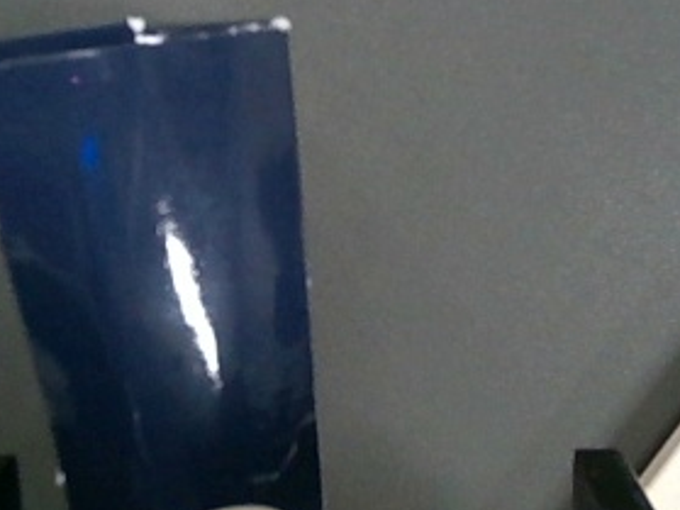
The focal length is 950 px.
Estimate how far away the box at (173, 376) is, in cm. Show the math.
True span ≈ 3.8 cm
Opposite edges: (41, 388), (313, 364)
Span in pixels = √((313 − 41)² + (388 − 364)²) = 273 px
Distance = focal length × true span / span in pixels = 950 × 3.8 / 273 = 13.2 cm
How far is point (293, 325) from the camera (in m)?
0.137
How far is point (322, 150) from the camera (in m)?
0.236
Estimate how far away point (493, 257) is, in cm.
25.2
